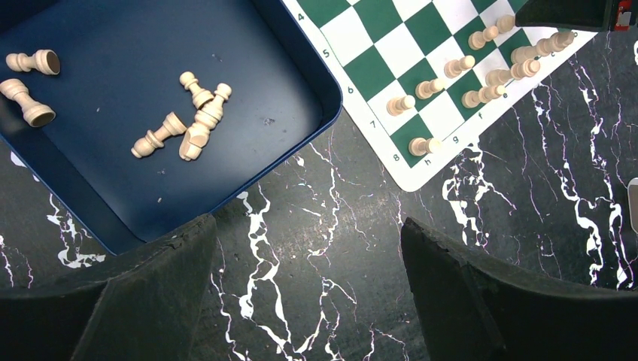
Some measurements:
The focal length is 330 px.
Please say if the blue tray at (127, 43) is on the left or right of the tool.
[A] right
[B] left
[B] left
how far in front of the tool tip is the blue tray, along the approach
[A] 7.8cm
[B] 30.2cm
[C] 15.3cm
[C] 15.3cm
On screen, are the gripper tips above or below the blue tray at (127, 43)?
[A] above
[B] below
[B] below
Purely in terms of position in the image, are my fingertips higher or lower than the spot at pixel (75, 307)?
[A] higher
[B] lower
[A] higher
